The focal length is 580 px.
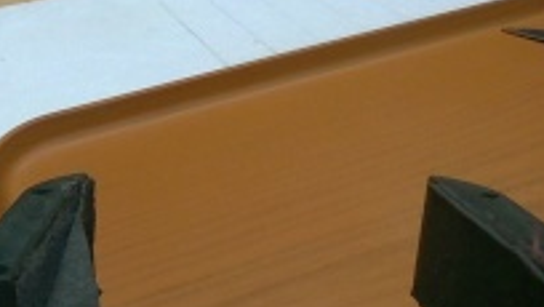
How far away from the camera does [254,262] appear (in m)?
0.197

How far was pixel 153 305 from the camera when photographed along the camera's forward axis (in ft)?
0.590

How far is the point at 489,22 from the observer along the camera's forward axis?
1.125ft

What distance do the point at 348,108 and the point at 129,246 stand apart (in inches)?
4.94

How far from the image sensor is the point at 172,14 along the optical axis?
36.8cm

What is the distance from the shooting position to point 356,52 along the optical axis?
1.009 feet

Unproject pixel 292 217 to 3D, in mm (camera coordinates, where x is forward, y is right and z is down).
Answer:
(215, 7, 24)

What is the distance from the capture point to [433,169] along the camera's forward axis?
0.241 meters

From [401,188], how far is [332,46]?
100mm

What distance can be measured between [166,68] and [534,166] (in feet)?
0.598

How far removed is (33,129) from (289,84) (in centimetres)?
12.4

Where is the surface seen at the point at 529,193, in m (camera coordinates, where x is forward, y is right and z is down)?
(0.231, 0.096, 0.016)

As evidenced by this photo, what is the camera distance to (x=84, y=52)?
12.85 inches

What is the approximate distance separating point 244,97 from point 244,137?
0.032 m

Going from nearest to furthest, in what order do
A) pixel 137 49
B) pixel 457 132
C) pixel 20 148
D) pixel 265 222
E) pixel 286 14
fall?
pixel 265 222 < pixel 20 148 < pixel 457 132 < pixel 137 49 < pixel 286 14

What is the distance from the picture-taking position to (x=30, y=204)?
8.8cm

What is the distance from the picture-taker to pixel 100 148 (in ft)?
0.806

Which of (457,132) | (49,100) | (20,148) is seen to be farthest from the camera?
(49,100)

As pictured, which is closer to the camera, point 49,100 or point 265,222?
point 265,222

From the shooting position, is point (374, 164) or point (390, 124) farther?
point (390, 124)

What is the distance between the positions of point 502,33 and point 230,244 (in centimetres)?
21.7

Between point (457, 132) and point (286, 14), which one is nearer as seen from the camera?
point (457, 132)

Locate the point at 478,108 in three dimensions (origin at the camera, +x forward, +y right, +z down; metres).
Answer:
(0.278, 0.093, -0.020)
